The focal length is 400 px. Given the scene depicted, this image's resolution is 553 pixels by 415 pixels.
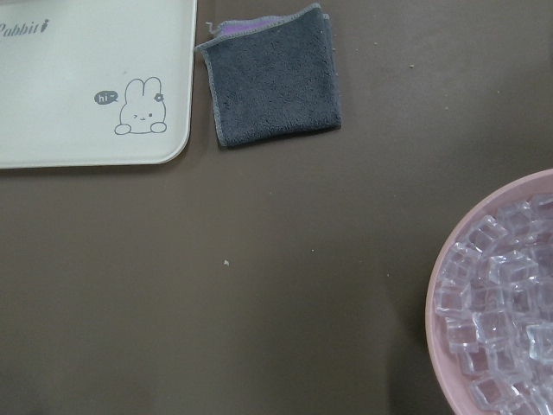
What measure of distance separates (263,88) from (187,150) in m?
0.099

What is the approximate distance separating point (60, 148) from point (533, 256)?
46.1 cm

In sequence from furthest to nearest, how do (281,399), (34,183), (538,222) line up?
(34,183) → (281,399) → (538,222)

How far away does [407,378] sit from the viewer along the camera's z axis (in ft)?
1.108

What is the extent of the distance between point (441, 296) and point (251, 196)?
0.630 feet

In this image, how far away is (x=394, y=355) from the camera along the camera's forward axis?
34.3 cm

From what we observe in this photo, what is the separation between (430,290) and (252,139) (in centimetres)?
21.7

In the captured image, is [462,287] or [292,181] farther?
[292,181]

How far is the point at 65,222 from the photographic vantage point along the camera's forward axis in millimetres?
425

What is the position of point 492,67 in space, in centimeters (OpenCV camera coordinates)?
(19.7, -12.7, 36.4)

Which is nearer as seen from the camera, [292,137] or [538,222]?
[538,222]

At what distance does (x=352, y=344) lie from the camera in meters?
0.351

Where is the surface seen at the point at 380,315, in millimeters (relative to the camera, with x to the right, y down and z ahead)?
(90, 95, 350)

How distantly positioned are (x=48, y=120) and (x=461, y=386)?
1.565ft

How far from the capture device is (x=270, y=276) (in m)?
0.374

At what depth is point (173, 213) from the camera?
403 millimetres

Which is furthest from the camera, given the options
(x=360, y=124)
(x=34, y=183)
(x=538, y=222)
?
(x=34, y=183)

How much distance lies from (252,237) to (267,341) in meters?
0.096

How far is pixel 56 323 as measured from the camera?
16.11 inches

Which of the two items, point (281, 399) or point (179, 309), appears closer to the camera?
point (281, 399)

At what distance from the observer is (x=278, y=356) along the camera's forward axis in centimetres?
36.1

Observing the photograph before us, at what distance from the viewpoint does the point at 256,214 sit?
38.6cm

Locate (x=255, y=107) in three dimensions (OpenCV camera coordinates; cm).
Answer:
(-2.2, -9.7, 39.2)
